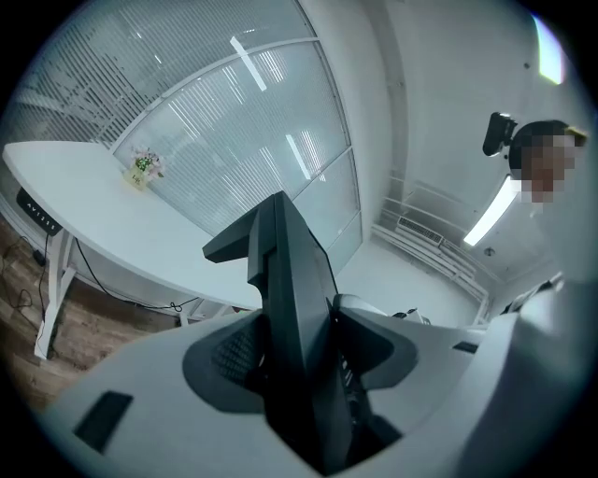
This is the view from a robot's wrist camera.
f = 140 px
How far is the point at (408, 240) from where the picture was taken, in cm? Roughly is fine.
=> Approximately 225 cm
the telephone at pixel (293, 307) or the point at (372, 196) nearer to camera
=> The telephone at pixel (293, 307)
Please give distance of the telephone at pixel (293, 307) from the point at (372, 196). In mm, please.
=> Approximately 2487 mm
